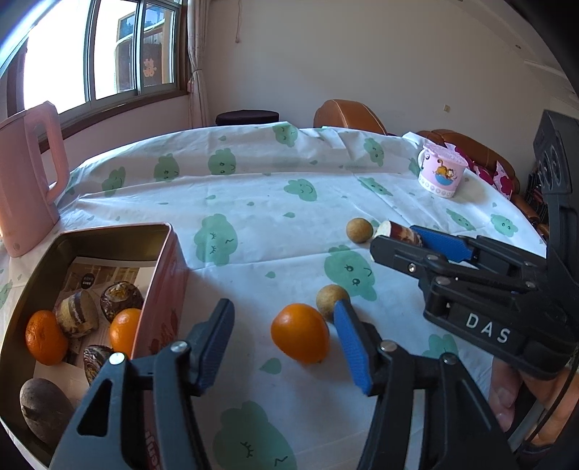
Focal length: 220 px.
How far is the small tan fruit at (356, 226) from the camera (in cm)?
22.0
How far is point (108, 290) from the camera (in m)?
0.127
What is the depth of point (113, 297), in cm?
12.3
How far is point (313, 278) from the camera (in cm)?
18.2
